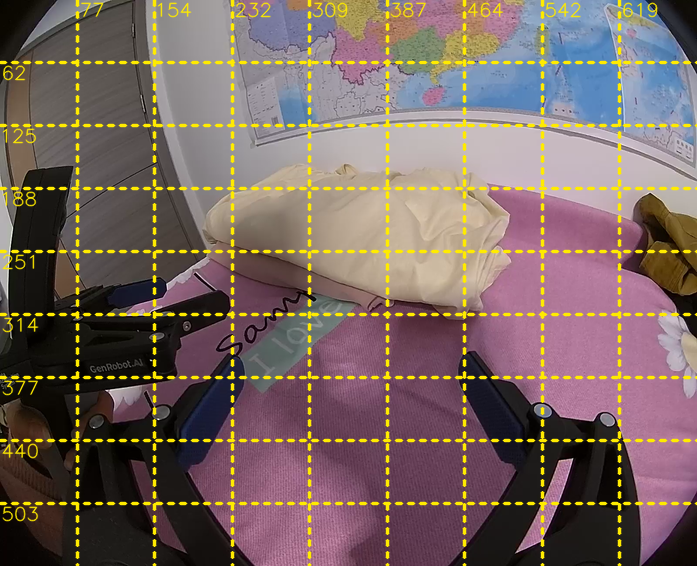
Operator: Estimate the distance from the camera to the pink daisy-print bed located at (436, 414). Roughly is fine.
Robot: ~6in.
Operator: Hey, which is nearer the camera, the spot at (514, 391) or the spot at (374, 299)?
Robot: The spot at (514, 391).
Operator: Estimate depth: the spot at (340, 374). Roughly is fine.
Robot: ~8in.
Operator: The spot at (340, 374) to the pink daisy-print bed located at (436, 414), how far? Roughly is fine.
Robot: ~3in.
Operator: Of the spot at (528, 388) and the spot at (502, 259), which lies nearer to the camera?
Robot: The spot at (528, 388).
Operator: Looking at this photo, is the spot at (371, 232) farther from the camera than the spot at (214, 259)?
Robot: No.
